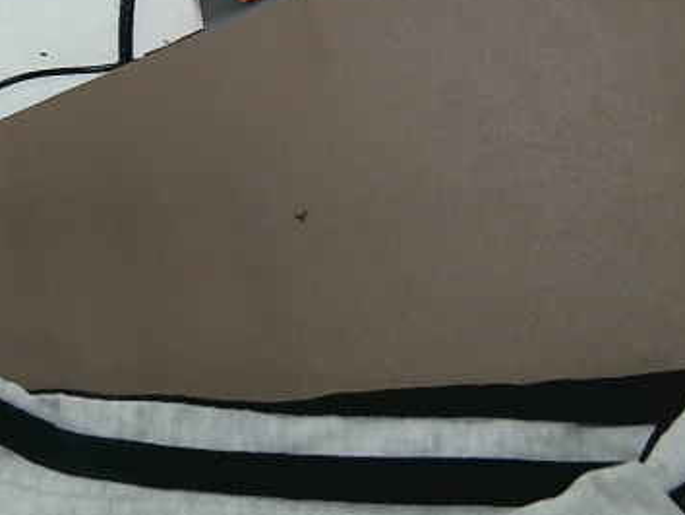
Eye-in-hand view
Operator: More than 180 mm between the camera and the point at column 440, row 90? Return a boolean.
Robot: True
Operator: More than 360 mm between the camera and the point at column 29, row 382? Return a boolean.
Robot: False
Operator: More than 100 mm between the camera and the point at column 223, row 140? Return a boolean.
Robot: True
